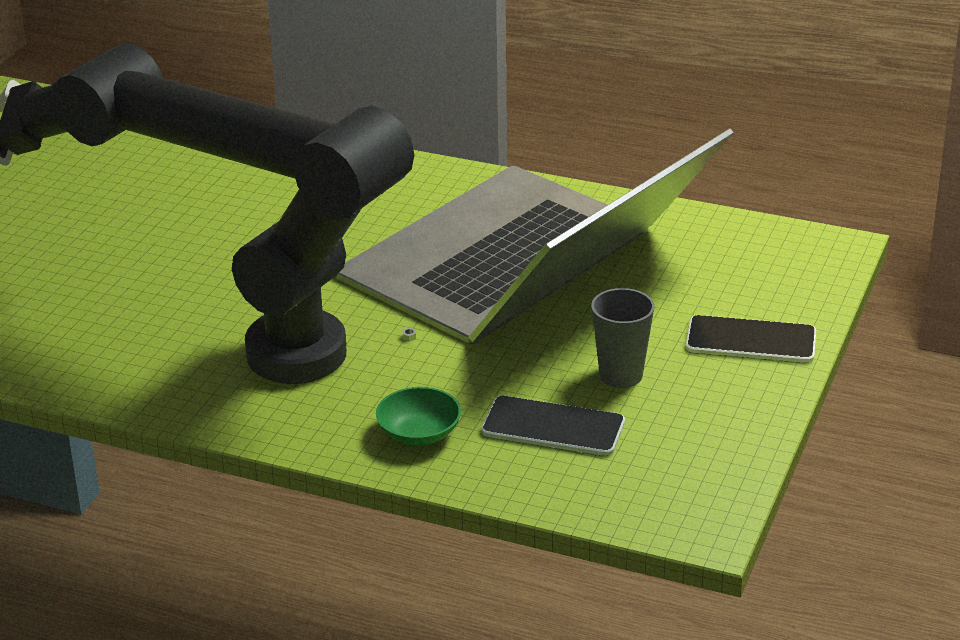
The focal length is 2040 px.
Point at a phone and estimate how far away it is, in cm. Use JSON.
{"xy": [751, 338], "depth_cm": 243.5}
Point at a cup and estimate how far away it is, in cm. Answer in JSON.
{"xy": [622, 335], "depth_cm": 231.8}
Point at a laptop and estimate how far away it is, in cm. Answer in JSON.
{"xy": [500, 240], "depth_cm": 262.0}
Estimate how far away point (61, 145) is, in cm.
287.5
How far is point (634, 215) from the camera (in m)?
2.488
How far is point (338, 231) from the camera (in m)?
2.267
